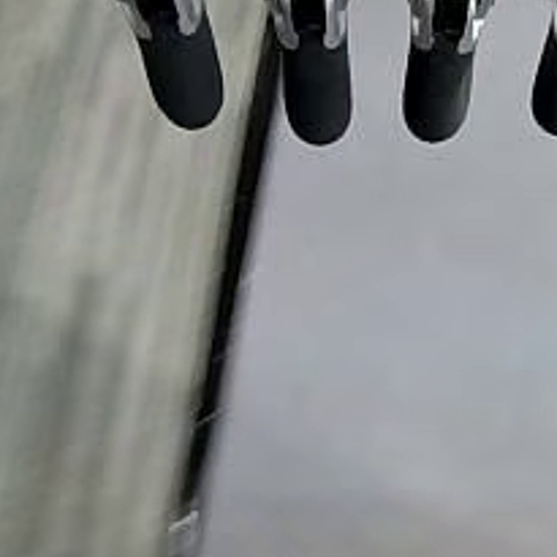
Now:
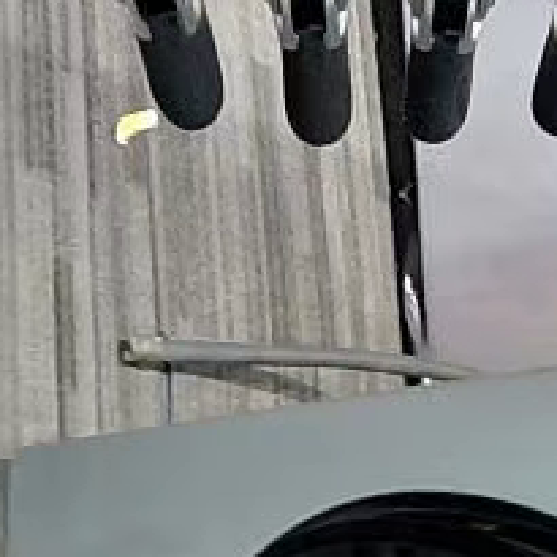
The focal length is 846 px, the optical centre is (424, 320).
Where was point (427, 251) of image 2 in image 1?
[218, 483]
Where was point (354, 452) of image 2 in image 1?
out of view
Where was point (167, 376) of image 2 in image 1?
out of view
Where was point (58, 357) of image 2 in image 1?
out of view
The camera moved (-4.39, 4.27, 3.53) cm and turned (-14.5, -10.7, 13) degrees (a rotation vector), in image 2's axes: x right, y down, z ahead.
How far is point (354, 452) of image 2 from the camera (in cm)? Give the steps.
Match in image 1: out of view, so can't triangulate
Depth ~ 44.5 cm
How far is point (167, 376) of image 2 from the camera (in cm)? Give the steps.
Match in image 1: out of view, so can't triangulate
Depth ~ 78.2 cm
